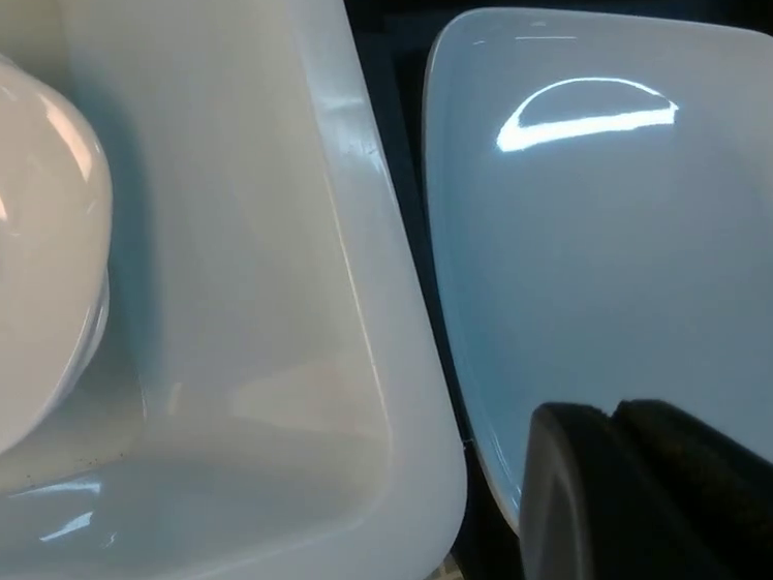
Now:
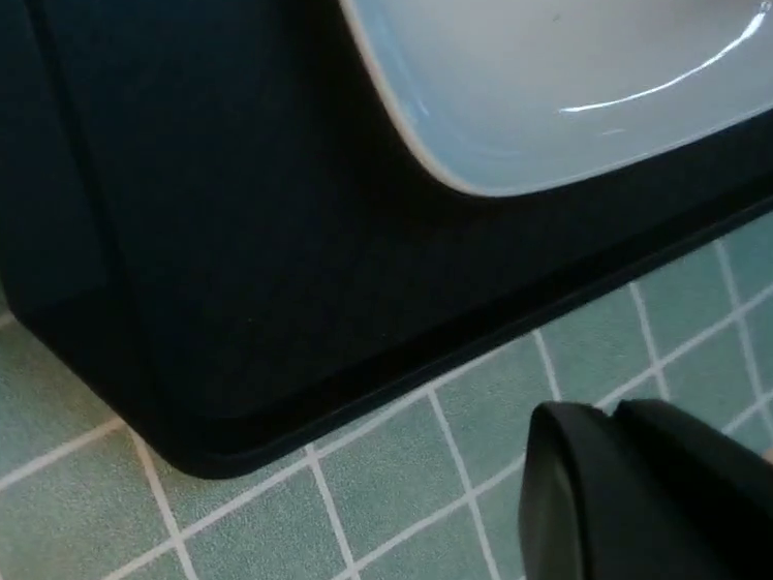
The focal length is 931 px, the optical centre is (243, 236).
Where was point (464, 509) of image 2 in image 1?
out of view
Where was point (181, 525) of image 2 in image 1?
out of view
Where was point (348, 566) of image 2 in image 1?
out of view
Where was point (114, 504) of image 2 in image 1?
out of view
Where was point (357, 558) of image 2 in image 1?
out of view
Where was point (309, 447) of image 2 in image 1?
out of view
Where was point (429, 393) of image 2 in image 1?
out of view
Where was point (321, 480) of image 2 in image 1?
out of view
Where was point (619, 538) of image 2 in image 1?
on the gripper
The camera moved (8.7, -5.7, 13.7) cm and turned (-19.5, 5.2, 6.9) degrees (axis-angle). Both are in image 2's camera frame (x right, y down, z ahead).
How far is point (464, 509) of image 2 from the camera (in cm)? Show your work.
In image 1: out of view, so can't triangulate
Depth ≈ 31.8 cm
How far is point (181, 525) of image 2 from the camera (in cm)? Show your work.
In image 1: out of view, so can't triangulate
Depth ≈ 27.3 cm
